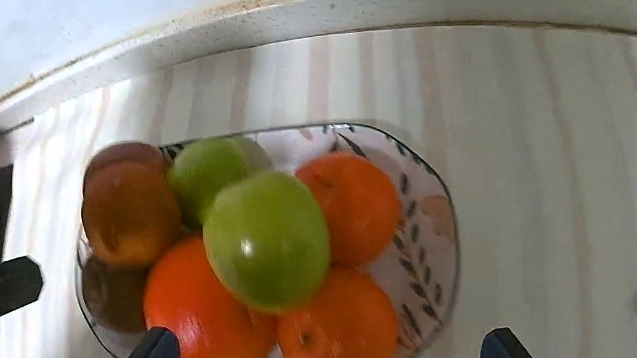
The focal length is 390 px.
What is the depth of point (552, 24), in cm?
24.9
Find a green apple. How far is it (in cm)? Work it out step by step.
Pixel: (267, 240)
Endpoints: (240, 182), (297, 305)
Size in pixels = sqrt((297 - 240)^2 + (305 - 182)^2) = 136 px
True size ≈ 5.6 cm
Depth = focal length * true size / size in pixels = 390 * 5.6 / 136 = 16.1 cm
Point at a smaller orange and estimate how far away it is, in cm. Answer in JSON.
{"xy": [339, 341], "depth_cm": 17.0}
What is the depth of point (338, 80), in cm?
27.6
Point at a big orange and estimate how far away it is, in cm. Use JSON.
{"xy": [225, 341], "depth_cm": 17.6}
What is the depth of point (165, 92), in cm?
31.4
